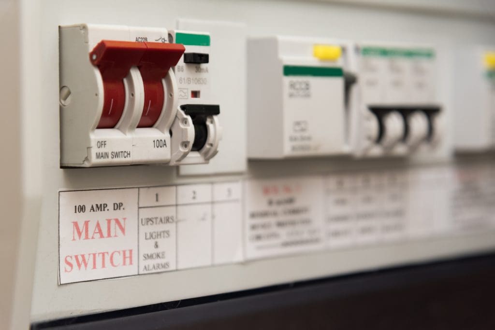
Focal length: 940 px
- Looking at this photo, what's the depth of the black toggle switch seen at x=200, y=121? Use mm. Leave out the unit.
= 325
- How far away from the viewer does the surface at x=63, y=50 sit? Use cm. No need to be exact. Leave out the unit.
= 31
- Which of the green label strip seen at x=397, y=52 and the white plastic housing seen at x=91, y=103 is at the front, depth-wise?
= white plastic housing
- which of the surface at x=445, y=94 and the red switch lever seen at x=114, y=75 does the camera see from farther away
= surface at x=445, y=94
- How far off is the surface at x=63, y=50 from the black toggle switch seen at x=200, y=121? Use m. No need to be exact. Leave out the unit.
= 0.05
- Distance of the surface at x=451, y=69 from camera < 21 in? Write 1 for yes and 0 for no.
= 1
